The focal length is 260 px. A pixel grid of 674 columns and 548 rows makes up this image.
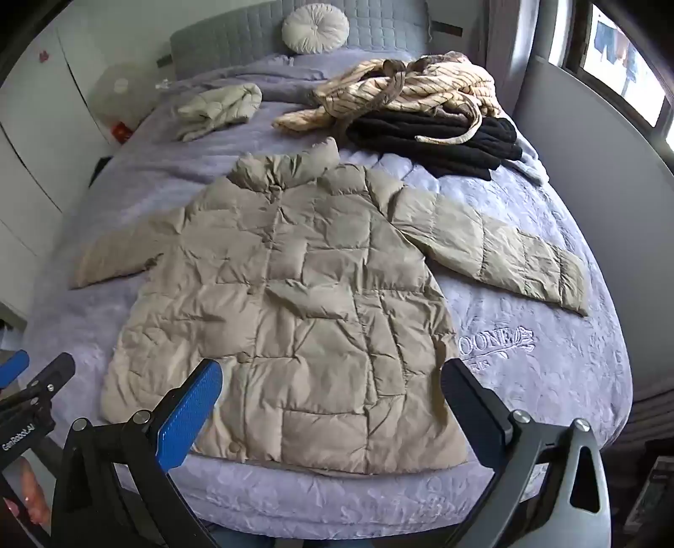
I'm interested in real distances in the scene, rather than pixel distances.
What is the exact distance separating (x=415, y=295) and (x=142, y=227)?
0.591 meters

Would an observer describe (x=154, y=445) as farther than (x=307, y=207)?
No

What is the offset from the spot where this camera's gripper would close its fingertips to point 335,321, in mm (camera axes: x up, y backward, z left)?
(-11, -196, -4)

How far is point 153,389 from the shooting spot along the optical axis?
28.0cm

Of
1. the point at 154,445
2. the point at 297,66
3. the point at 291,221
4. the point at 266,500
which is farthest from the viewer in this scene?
the point at 297,66

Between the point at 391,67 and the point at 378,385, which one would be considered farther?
the point at 391,67

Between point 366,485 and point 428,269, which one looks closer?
point 366,485

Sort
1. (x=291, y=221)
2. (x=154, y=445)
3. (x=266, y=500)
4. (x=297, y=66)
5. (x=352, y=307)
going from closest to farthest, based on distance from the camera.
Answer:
(x=154, y=445)
(x=266, y=500)
(x=352, y=307)
(x=291, y=221)
(x=297, y=66)

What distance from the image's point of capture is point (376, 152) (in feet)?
1.782

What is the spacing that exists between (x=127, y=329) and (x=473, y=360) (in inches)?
21.56

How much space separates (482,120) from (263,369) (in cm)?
73.7

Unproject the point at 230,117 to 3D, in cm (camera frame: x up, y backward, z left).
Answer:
(57.5, -71.1, 35.1)

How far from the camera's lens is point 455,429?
0.236m

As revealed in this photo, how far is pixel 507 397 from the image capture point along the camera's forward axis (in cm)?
26.2

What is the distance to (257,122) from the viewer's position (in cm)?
73.5

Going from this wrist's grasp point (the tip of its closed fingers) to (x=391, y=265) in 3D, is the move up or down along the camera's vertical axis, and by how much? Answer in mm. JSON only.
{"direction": "up", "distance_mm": 62}

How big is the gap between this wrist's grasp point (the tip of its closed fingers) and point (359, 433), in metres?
0.173

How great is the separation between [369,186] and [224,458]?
1.555 ft

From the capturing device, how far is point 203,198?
479mm

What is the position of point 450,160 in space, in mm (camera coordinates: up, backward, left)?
(278, -493, -269)

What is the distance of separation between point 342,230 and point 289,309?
0.490 feet

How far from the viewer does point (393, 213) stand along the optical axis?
0.393 meters

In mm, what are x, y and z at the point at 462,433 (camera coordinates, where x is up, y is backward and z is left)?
(-171, -230, -150)

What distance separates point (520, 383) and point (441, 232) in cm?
26.1

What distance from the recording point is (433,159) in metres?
0.500

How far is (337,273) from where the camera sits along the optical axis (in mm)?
362

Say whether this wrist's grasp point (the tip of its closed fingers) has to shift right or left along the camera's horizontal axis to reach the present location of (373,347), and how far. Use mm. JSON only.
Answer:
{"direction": "right", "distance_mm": 49}
